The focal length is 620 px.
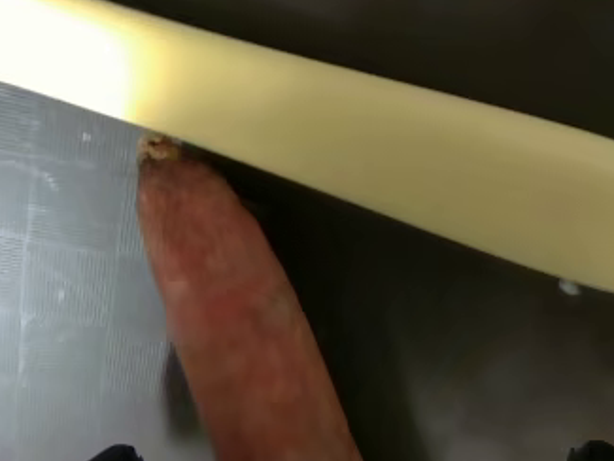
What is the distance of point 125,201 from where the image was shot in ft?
0.30

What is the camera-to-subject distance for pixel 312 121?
8.2 cm

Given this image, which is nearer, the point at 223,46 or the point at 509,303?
the point at 223,46

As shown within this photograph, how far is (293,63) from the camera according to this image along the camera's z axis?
8.0 centimetres

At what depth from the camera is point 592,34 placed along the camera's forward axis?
0.09m

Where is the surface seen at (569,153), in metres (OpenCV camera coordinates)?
(0.037, -0.011, 0.085)

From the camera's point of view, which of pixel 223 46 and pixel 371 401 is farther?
pixel 371 401

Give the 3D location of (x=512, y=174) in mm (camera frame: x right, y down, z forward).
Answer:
(30, -8, 87)

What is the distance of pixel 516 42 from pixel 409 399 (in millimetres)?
61

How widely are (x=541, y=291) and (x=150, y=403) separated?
68mm

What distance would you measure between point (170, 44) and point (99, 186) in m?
0.02

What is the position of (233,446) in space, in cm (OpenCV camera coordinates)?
(-1.0, 3.0, 8.5)

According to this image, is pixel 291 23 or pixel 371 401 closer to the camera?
pixel 291 23

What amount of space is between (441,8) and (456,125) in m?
0.02

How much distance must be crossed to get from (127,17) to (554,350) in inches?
3.35

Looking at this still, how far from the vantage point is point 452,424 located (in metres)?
0.11

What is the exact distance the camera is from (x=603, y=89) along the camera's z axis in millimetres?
88

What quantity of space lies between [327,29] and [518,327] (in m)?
0.06

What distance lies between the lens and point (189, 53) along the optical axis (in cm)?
7.8

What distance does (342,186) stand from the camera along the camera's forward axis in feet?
0.28

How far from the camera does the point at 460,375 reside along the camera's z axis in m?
0.10
